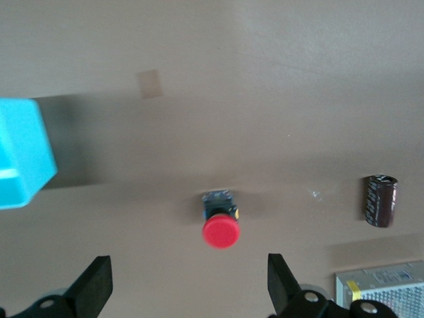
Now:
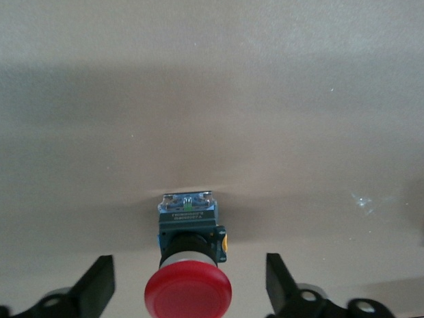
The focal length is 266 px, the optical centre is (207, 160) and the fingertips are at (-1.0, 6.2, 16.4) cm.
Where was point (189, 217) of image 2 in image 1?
[218, 202]
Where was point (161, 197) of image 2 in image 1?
[203, 194]
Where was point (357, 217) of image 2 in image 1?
[313, 203]
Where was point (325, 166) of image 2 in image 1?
[290, 174]
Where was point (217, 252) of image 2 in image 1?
[233, 216]
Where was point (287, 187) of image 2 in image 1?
[270, 186]
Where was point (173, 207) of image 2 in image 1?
[210, 198]
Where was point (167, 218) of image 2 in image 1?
[208, 202]
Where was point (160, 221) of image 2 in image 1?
[204, 204]
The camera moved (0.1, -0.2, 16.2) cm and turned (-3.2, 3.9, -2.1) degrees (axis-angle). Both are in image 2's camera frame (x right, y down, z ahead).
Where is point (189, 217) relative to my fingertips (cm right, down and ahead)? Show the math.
Match in image 1: (218, 202)
Lens distortion: small
Corrected for the turn = (218, 202) rotated by (3.2, -3.9, 2.1) degrees = (199, 187)
Shift in y = 187 - 217 = -30 px
Pixels from centre = 187 - 160 = 27 px
Depth = (focal length * move down - pixels from centre * move ahead) / shift = (266 * (-0.2) - 27 * 16.2) / (-30) = (-53.2 - 437.4) / (-30) = -490.6 / (-30) = 16.4 cm
Right of the camera = (x - centre x) * depth / focal length = (189 - 207) * 16.4 / 266 = -1.1 cm
Down from the camera = (y - centre y) * depth / focal length = (217 - 160) * 16.4 / 266 = 3.5 cm
Offset = (right, down, depth) - fingertips = (-1.1, 3.5, 16.4) - (-1.0, 6.2, 16.4) = (-0.1, -2.7, 0.0) cm
Between the fingers? no
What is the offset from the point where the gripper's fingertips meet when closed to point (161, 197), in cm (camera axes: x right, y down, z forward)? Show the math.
Match in image 1: (203, 194)
Lens distortion: small
Corrected for the turn = (203, 194) rotated by (3.2, -3.9, 2.1) degrees = (184, 179)
Shift in x = 184 - 161 = 23 px
Pixels from centre = 184 - 207 = -23 px
Depth = (focal length * move right - pixels from centre * move ahead) / shift = (266 * 0.1 - (-23) * 16.2) / 23 = (26.6 - (-372.6)) / 23 = 399.2 / 23 = 17.4 cm
Right of the camera = (x - centre x) * depth / focal length = (161 - 207) * 17.4 / 266 = -3.0 cm
Down from the camera = (y - centre y) * depth / focal length = (197 - 160) * 17.4 / 266 = 2.4 cm
Offset = (right, down, depth) - fingertips = (-3.0, 2.4, 17.4) - (-1.0, 6.2, 16.4) = (-2.0, -3.8, 1.0) cm
Between the fingers? no
